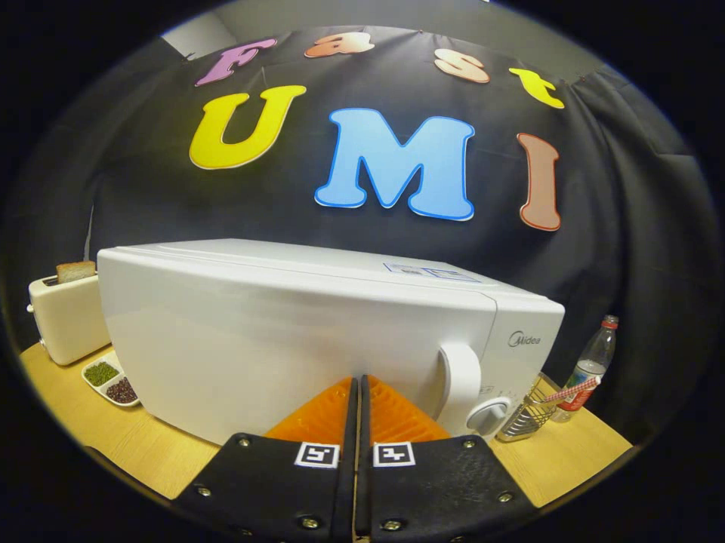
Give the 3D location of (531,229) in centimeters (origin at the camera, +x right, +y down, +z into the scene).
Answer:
(38.8, -11.6, 46.8)

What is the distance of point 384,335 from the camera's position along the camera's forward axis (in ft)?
0.42

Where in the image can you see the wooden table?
(100, 422)

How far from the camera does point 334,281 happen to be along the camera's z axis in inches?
5.11

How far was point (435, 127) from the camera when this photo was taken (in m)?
0.45

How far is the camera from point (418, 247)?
48.5 cm

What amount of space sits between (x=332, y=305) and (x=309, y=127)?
1.745 feet

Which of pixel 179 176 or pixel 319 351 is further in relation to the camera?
pixel 179 176

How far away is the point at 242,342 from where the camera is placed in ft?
0.42

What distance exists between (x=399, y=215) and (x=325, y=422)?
0.45m

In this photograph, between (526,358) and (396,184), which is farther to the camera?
(396,184)

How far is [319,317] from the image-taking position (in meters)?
0.13

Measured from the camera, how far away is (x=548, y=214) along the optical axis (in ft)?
1.50

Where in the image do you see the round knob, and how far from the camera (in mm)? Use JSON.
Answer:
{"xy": [487, 415], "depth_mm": 139}

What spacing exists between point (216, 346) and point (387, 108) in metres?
0.60

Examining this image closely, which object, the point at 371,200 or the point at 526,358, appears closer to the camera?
the point at 526,358

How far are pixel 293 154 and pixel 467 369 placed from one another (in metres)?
0.54

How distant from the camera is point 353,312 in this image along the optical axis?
127mm

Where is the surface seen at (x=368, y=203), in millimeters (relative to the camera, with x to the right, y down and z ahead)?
(13, -157, 477)

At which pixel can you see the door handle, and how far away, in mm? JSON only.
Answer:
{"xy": [461, 385], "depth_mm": 112}
